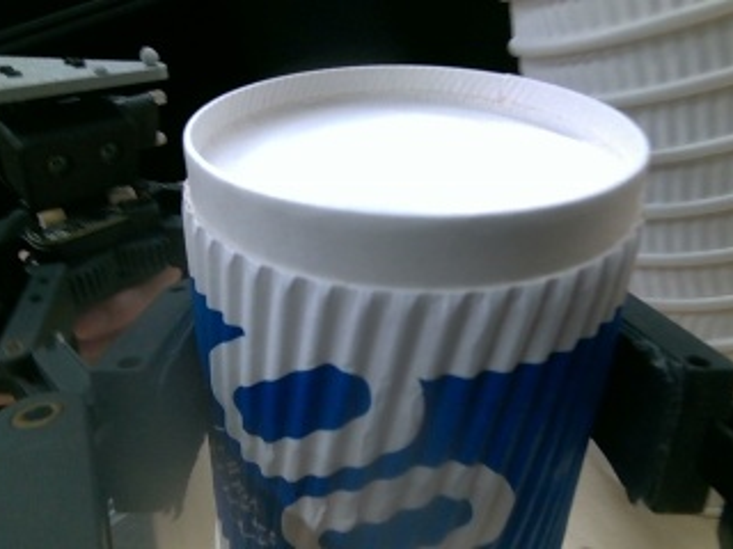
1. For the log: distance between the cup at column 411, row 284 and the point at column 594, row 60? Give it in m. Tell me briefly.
Approximately 0.100 meters.
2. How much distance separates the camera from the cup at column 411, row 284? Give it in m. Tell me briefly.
0.051 meters.
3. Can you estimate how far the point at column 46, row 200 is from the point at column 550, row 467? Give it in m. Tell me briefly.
About 0.178 meters apart.
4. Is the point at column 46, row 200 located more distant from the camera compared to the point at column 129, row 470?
Yes
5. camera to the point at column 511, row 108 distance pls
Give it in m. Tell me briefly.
The point at column 511, row 108 sits about 0.086 meters away.
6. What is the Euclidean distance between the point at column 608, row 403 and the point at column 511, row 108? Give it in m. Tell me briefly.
That's roughly 0.052 meters.
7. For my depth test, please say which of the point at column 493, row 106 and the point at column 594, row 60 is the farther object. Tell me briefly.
The point at column 594, row 60, it's more distant.
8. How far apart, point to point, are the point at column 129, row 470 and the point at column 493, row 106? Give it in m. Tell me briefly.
Straight line: 0.083 meters.
